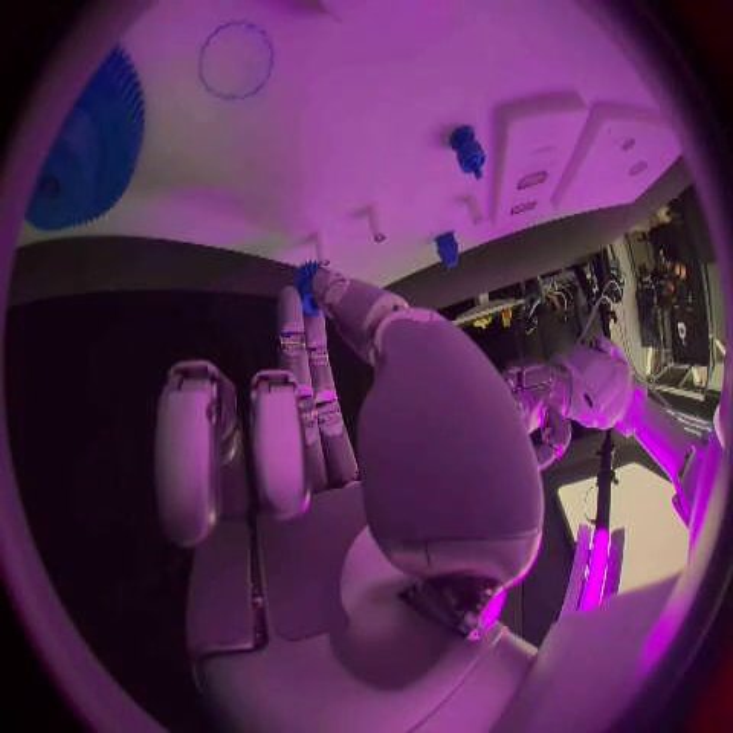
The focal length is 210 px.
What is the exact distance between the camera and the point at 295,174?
0.081 m

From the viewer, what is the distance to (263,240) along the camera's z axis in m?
0.119

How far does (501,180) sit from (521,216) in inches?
2.87

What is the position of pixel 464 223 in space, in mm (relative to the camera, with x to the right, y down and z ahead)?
(95, -105, 157)

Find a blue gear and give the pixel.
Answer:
[86, 145]

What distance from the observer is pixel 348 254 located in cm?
17.4

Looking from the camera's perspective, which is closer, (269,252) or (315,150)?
(315,150)

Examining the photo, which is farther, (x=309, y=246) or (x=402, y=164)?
(x=309, y=246)

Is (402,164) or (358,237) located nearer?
(402,164)

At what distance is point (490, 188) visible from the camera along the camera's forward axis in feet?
0.364

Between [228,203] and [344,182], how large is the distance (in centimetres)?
6.2

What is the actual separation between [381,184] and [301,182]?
0.045 m

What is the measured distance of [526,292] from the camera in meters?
1.101

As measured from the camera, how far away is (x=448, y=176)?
101mm

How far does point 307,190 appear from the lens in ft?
0.304

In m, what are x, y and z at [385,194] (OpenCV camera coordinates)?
(0.015, -0.086, 0.111)

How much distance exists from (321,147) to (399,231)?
99 mm

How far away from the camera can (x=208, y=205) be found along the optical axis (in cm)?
7.4
